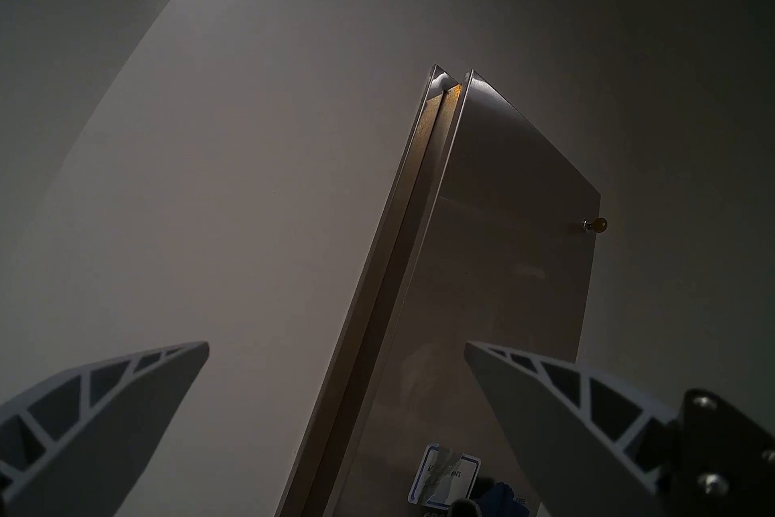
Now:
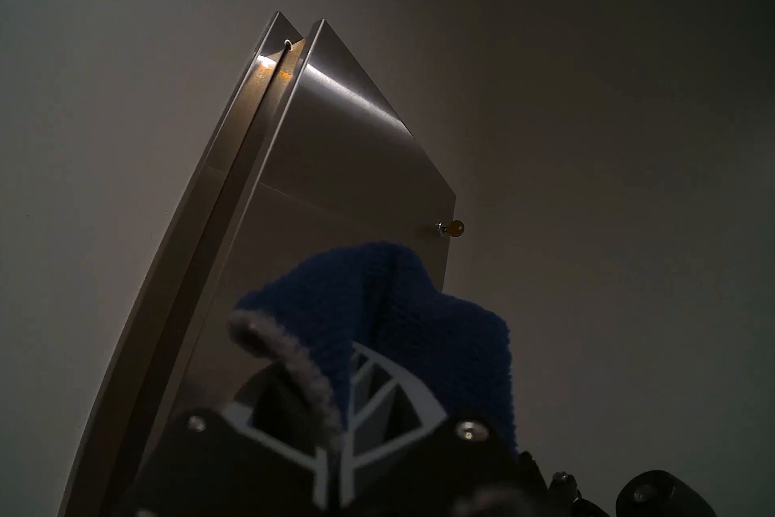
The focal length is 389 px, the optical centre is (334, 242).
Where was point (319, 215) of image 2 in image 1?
[480, 218]
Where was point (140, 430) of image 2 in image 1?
[366, 361]
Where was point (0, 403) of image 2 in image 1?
[280, 341]
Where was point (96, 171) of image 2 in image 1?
[331, 197]
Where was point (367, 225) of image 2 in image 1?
[519, 224]
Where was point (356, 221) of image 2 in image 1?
[510, 221]
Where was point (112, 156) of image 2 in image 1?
[339, 187]
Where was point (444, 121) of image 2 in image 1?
[588, 123]
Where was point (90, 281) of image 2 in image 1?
[331, 267]
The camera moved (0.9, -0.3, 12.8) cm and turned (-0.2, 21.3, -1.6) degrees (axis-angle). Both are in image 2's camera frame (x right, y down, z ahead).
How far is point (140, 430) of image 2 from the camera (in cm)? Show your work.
Match in image 1: (366, 361)
Lens distortion: too large to triangulate
Estimated depth ~ 21.2 cm
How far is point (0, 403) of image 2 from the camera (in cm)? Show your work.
Match in image 1: (280, 341)
Lens distortion: too large to triangulate
Estimated depth ~ 18.3 cm
